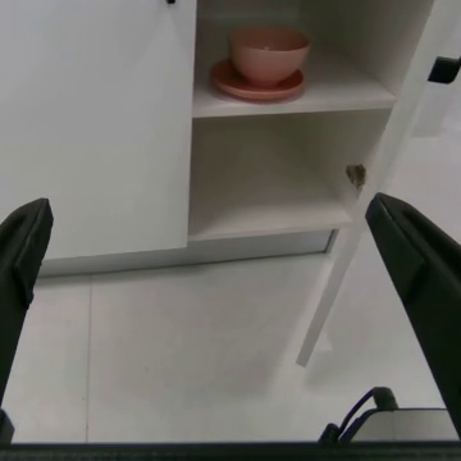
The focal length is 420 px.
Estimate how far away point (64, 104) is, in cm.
62.8
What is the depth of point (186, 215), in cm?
79.6
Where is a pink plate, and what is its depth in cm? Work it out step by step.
Position in the image: (255, 92)
Edge pixels: (210, 75), (301, 90)
Apparent span = √((301 - 210)² + (90 - 75)²) = 92 px
Actual span ≈ 16.0 cm
Depth = focal length · actual span / apparent span = 420 · 16.0 / 92 = 73.0 cm
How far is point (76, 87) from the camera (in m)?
0.613
